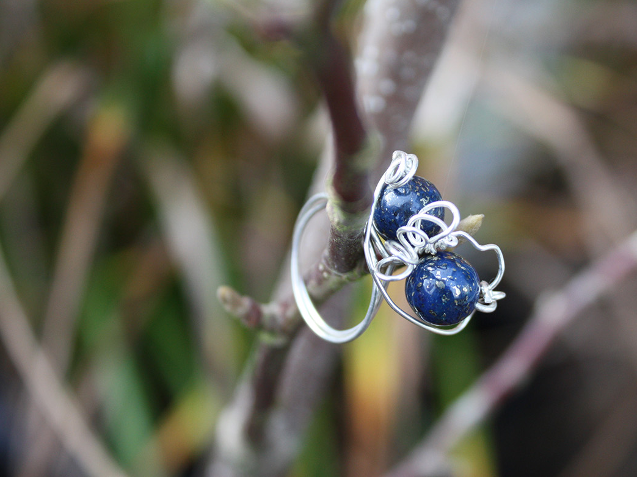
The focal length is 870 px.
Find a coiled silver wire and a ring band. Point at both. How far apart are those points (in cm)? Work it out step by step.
Coiled silver wire: at (391, 257), depth: about 11.4 cm
Ring band: at (302, 286), depth: about 13.0 cm
Difference in the image plane: about 1.5 cm
Depth difference = 13.0 - 11.4 = 1.6 cm
Straight-line distance = sqrt(difference in the image plane^2 + depth difference^2) = sqrt(1.5^2 + 1.6^2) = 2.2 cm
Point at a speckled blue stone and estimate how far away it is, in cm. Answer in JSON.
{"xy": [443, 288], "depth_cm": 11.3}
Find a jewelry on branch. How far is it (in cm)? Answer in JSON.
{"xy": [408, 257], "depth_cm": 11.4}
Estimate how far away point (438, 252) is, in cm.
11.8
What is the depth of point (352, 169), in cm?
11.5
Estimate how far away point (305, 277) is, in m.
0.134
